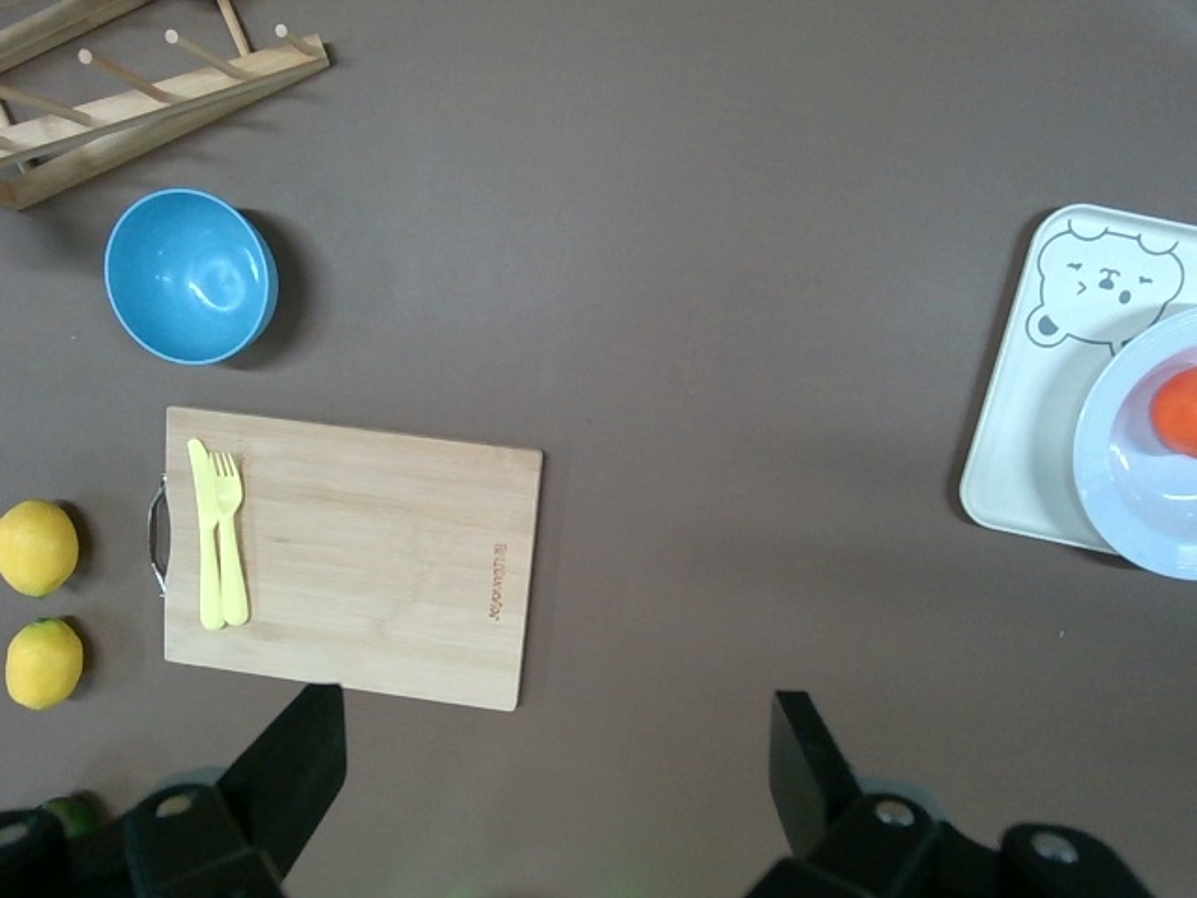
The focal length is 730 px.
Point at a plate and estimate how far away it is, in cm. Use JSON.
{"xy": [1136, 487], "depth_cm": 59.6}
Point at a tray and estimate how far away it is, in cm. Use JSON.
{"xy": [1108, 270], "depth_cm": 57.2}
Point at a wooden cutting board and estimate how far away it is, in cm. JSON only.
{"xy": [384, 541], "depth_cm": 63.3}
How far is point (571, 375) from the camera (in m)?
0.610
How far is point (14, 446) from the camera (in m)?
0.646
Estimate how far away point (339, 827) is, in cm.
68.8
